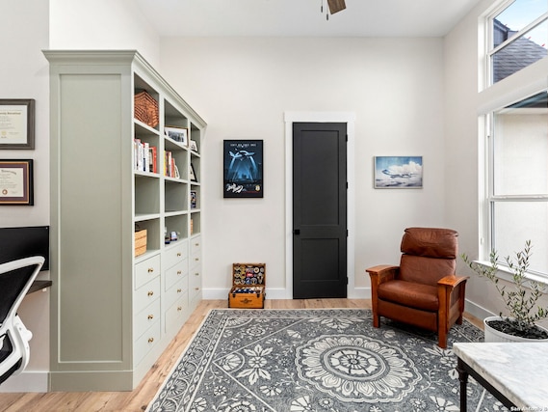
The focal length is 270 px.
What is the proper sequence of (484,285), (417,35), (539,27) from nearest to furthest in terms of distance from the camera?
1. (539,27)
2. (484,285)
3. (417,35)

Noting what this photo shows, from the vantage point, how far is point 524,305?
6.45ft

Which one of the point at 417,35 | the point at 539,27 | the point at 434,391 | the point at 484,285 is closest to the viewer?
the point at 434,391

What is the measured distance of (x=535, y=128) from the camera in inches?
94.7

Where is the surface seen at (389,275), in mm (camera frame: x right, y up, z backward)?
(1283, -766, -2913)

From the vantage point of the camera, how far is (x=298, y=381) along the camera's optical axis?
1963mm

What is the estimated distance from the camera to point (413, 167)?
11.8 feet

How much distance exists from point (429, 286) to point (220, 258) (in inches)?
99.5

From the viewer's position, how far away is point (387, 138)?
3.62 m

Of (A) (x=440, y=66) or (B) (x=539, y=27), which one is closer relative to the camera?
(B) (x=539, y=27)

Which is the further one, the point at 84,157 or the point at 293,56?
the point at 293,56

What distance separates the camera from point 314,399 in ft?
5.83

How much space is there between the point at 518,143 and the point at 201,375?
3620 millimetres

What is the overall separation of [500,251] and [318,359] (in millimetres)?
2311

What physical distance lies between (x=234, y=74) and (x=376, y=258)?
10.3ft

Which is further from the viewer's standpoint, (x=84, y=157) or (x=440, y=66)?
(x=440, y=66)

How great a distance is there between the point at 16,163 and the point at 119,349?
1483 millimetres

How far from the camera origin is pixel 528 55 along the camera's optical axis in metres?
2.46

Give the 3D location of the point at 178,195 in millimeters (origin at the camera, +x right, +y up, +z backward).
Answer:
(-1066, 119, -3077)

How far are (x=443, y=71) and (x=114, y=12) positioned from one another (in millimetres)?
4000

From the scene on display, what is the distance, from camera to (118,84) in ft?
6.41

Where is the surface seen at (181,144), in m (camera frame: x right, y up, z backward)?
(-0.96, 0.64, -2.85)

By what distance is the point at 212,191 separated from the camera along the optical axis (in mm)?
3682
